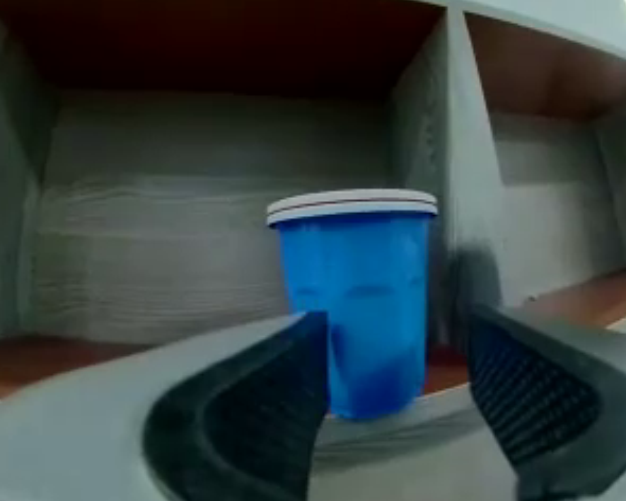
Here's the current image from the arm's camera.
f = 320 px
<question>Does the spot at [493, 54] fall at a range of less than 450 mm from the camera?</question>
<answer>Yes.</answer>
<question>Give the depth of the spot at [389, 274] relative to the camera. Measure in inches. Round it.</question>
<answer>Around 5 in.</answer>
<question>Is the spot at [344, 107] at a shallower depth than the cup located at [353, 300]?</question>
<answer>No.</answer>
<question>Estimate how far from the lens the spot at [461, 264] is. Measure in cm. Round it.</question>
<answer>Around 16 cm.</answer>
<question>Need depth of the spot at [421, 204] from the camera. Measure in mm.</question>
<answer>Around 114 mm.</answer>
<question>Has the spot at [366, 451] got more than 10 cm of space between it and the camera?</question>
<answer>Yes.</answer>
